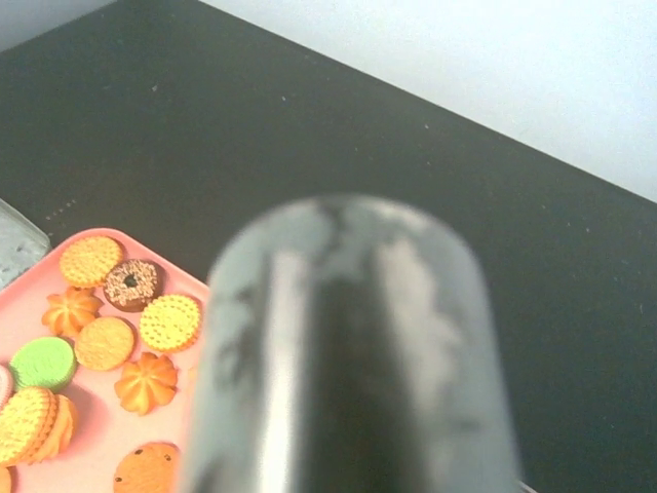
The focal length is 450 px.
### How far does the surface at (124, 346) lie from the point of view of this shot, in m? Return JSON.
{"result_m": 0.326}

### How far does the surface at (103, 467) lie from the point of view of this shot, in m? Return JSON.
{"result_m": 0.284}

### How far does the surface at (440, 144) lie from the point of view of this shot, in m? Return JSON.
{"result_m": 0.514}

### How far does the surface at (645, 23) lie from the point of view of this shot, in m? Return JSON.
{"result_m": 0.407}

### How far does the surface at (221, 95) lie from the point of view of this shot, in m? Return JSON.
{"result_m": 0.528}

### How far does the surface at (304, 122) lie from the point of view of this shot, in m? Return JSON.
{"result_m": 0.512}

